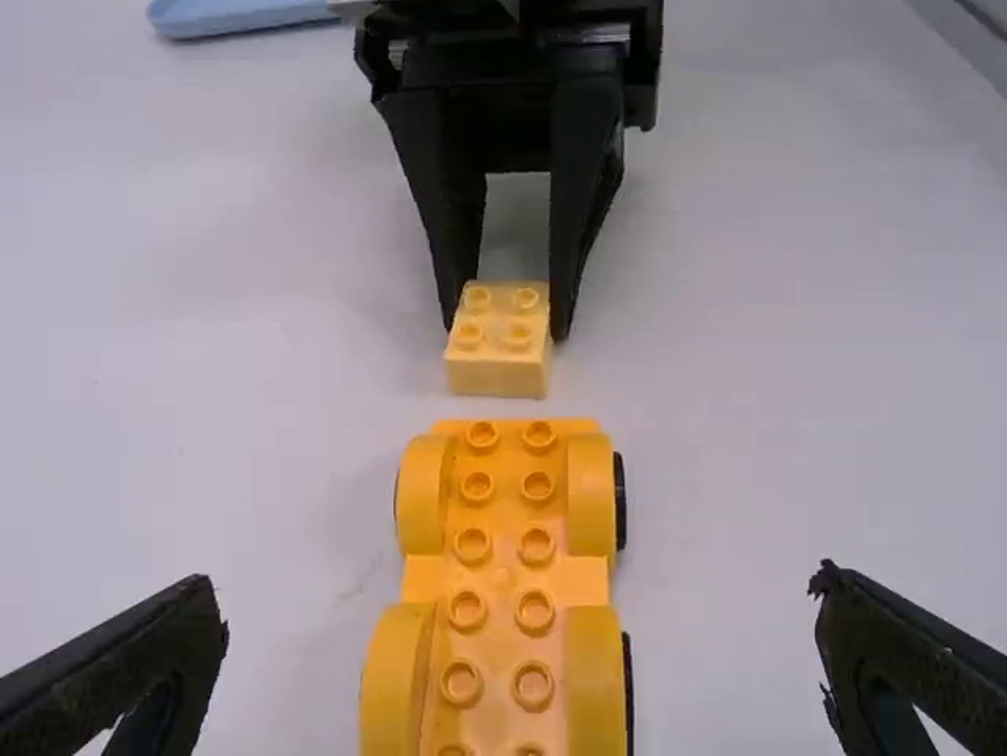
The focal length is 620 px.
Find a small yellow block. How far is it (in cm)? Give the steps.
Location: (497, 355)
Endpoints: (496, 396), (499, 283)
Apparent size = √((499 − 496)² + (396 − 283)²) = 113 px
Real size ≈ 3.9 cm
Distance = focal length × real size ÷ apparent size = 620 × 3.9 ÷ 113 = 21.4 cm
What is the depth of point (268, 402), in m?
0.219
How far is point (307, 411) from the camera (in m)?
0.215
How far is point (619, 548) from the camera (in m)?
0.161
